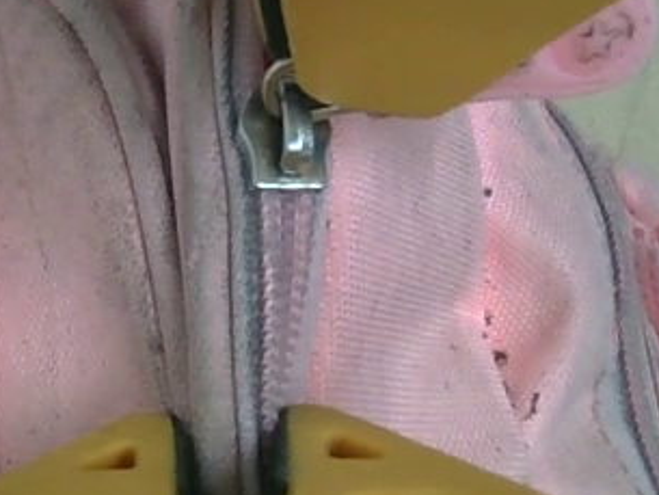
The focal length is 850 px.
Query: Quick one: depth of the spot at pixel (x=236, y=113), in mm?
Result: 97
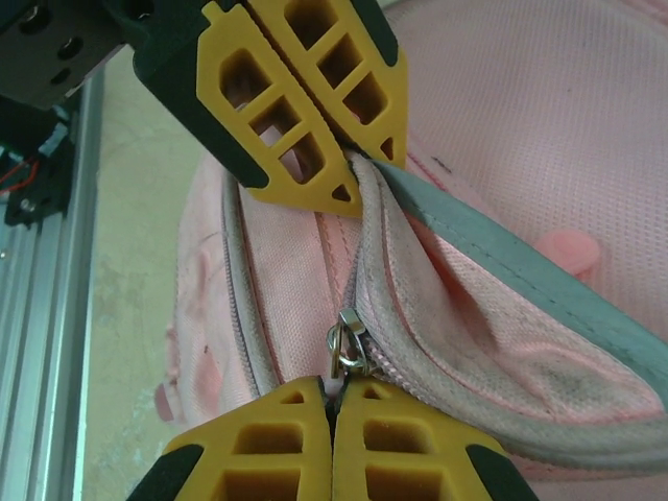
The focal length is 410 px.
Query: Quick one: depth of the spot at pixel (x=282, y=232), in mm?
Result: 108
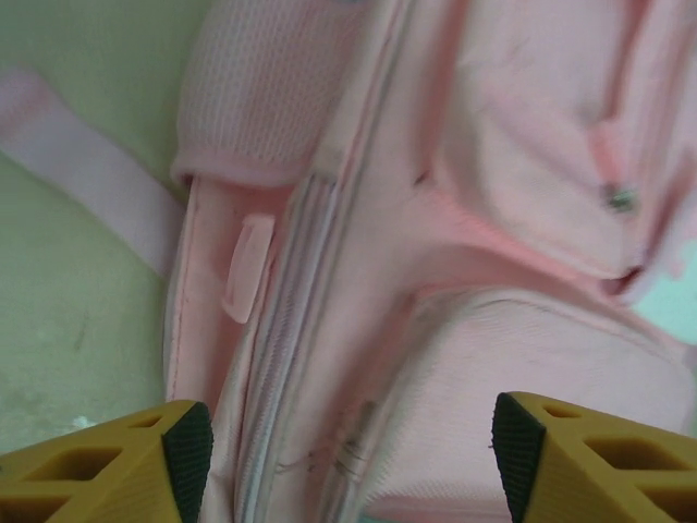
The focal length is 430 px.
Query: Quick one: depth of the spot at pixel (x=438, y=153), in mm?
Result: 147
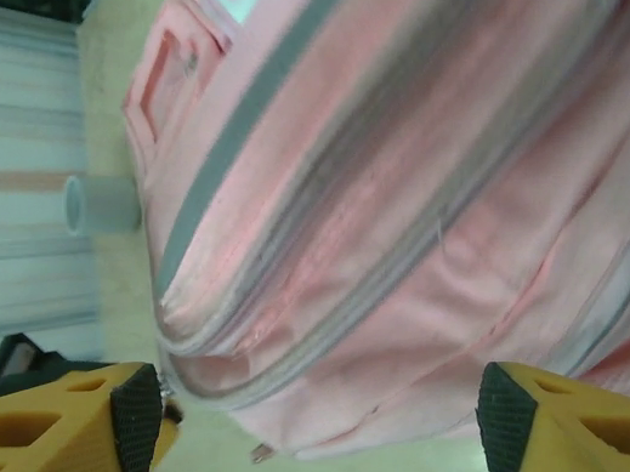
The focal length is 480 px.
Query: Quick one: depth of the spot at pixel (x=315, y=125), in mm?
Result: 159
